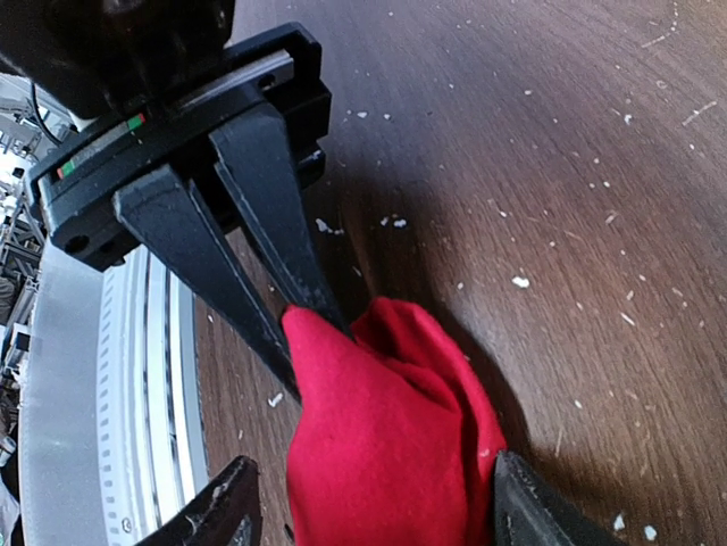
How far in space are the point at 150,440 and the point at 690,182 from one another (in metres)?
0.274

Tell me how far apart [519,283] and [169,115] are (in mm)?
111

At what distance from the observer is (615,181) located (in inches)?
4.00

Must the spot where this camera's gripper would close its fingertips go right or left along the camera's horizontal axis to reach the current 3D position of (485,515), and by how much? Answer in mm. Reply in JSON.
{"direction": "right", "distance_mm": 28}

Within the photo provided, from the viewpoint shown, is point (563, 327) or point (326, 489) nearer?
point (326, 489)

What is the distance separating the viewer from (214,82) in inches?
3.75

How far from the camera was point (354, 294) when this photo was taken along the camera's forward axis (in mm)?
141

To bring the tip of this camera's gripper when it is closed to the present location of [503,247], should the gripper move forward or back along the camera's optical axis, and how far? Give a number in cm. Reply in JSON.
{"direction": "forward", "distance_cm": 2.4}

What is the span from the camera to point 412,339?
111 millimetres

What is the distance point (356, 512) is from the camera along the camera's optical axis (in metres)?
0.073

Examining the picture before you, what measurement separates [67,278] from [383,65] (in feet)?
1.483

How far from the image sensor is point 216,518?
0.207 ft

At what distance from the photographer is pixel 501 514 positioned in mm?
79

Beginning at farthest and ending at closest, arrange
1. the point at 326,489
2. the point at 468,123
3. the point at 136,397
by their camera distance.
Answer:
the point at 136,397
the point at 468,123
the point at 326,489

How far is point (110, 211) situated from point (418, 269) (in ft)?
0.319

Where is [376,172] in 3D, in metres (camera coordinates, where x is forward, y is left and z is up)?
(0.155, -0.003, 0.040)

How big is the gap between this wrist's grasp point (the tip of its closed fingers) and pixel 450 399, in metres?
0.029

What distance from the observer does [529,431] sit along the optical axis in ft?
0.308

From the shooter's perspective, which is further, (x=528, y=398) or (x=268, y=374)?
(x=268, y=374)

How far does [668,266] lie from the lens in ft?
0.282

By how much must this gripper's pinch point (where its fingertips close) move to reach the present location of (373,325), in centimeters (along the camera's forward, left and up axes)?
(2.7, 0.0, 3.7)

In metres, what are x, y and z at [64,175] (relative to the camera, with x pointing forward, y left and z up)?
(0.080, 0.083, 0.026)

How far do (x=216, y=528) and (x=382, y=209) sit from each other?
0.390 feet

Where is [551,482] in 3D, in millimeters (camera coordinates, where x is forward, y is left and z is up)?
(86, -49, -57)

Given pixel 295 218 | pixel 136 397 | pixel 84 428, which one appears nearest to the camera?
pixel 295 218

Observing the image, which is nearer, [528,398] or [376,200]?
[528,398]

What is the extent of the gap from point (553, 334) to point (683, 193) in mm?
60
